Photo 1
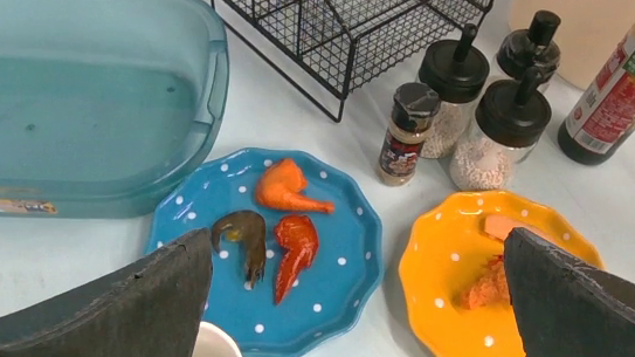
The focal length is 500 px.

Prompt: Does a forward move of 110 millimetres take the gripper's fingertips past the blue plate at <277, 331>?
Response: yes

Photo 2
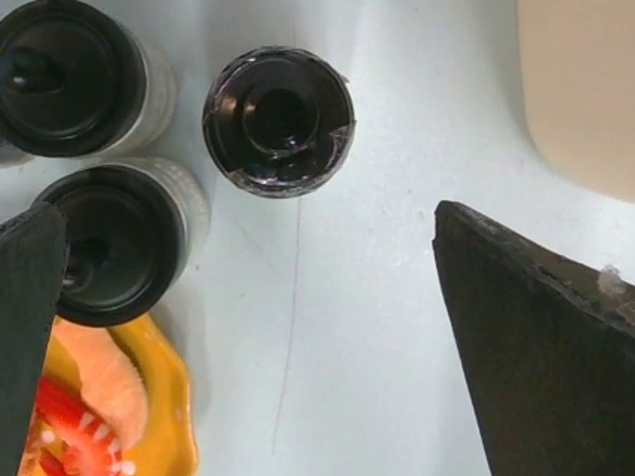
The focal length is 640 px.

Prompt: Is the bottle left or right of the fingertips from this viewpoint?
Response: left

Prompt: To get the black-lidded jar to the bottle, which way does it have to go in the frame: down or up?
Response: down

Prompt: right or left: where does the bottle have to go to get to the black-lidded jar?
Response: right

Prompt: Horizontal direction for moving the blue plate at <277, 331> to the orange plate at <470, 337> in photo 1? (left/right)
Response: right

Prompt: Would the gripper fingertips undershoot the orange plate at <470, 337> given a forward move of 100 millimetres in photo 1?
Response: no

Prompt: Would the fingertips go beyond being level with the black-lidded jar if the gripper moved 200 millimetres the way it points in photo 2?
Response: yes

